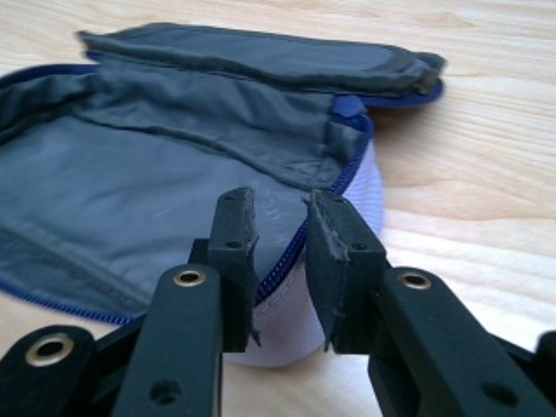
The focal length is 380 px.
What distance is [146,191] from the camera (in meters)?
0.177

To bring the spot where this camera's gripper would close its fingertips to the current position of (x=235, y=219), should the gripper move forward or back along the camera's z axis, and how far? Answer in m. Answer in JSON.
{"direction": "back", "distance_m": 0.027}

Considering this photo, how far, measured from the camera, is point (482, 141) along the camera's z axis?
0.200m

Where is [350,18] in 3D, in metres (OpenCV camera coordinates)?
(0.056, -0.149, 0.299)

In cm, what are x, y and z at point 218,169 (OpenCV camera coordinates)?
(-3.0, -1.9, 18.4)

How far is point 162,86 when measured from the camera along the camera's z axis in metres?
0.205

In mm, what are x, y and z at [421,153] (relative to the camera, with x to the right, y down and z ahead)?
(72, -28, 197)

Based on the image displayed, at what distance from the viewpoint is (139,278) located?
0.137 m

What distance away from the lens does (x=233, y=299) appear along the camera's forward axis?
75 mm

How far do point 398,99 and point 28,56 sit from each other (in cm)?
30.4

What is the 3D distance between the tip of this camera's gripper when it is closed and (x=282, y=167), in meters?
0.071

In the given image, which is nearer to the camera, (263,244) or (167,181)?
(263,244)

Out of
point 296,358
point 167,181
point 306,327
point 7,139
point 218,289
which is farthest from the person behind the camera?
point 7,139

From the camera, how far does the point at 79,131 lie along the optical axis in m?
0.217

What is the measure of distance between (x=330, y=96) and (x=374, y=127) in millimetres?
47

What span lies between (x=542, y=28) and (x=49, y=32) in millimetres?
397

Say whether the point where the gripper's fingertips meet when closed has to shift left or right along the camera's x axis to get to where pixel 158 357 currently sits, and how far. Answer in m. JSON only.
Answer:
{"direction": "left", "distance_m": 0.017}

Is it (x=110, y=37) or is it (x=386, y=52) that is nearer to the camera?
(x=386, y=52)

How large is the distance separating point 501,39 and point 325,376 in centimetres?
25.4

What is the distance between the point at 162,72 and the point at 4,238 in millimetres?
118

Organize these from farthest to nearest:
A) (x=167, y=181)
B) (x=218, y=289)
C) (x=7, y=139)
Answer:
(x=7, y=139)
(x=167, y=181)
(x=218, y=289)

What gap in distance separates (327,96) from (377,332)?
125mm

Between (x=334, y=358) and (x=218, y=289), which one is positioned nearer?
(x=218, y=289)

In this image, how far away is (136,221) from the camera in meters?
0.164

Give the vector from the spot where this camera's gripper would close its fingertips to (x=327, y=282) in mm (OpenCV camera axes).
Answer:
(10, 10, -30)

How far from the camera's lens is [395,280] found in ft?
0.235

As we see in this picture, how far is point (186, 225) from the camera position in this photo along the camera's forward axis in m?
0.161
